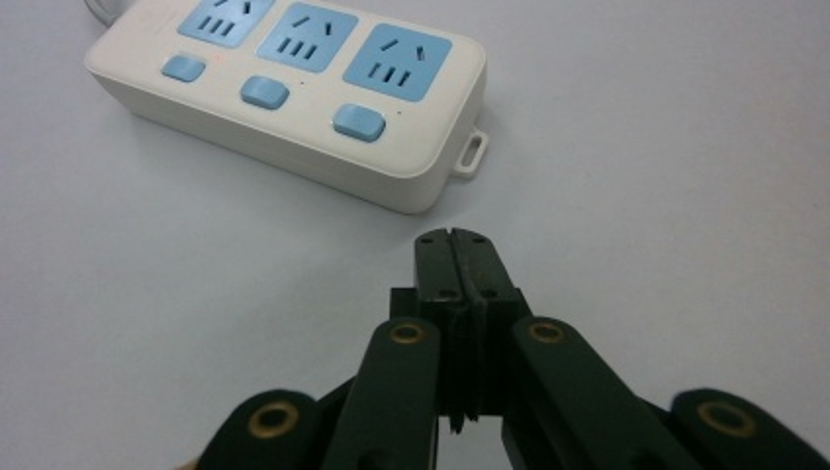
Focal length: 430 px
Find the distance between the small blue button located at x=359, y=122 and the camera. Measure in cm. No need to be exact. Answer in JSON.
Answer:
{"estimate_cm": 15}
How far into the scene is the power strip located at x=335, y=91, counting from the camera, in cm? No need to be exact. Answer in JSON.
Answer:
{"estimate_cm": 16}
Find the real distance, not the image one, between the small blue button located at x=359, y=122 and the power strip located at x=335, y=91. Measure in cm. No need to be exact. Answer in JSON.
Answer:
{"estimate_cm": 2}
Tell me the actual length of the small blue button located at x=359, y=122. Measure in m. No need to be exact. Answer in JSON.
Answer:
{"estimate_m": 0.02}
